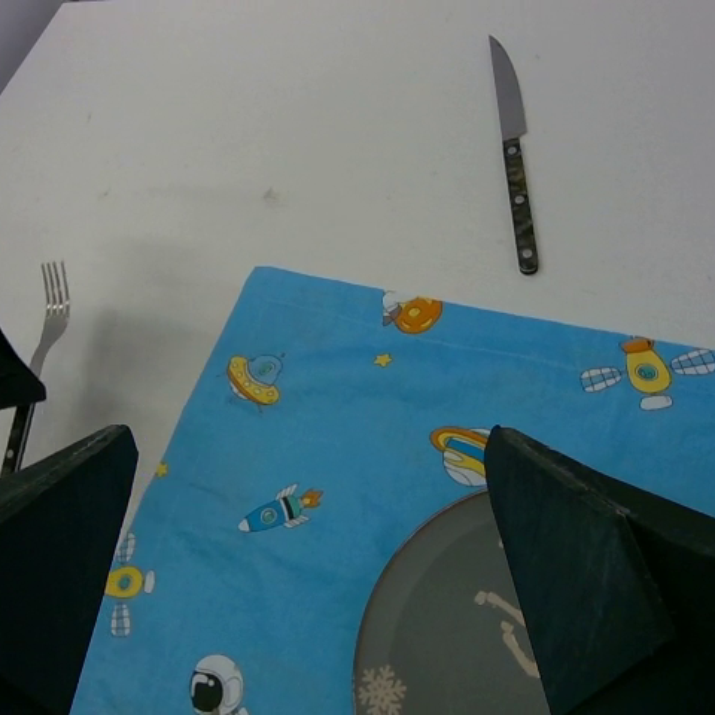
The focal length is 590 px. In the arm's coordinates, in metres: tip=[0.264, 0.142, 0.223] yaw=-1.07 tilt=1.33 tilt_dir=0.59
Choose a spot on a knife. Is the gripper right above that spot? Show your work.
Knife: at (505, 78)
Where the gripper would land: (440, 550)
Error right in the image ≈ 0.084 m
Error up in the image ≈ 0.358 m
Image right, in the arm's axes = (cos(yaw), sin(yaw)) = (cos(-1.07), sin(-1.07)) = (0.480, -0.877)
Image up, in the arm's axes = (-sin(yaw), cos(yaw)) = (0.877, 0.480)
Move = error right · image right + error up · image up = 0.084 · (0.480, -0.877) + 0.358 · (0.877, 0.480) = (0.354, 0.098) m
Goal = tip + move = (0.264, 0.142) + (0.354, 0.098) = (0.618, 0.240) m
Length of the move = √(0.354² + 0.098²) = 0.367 m
Lined up (within 0.02 m)? 0.367 ≥ 0.02, so no
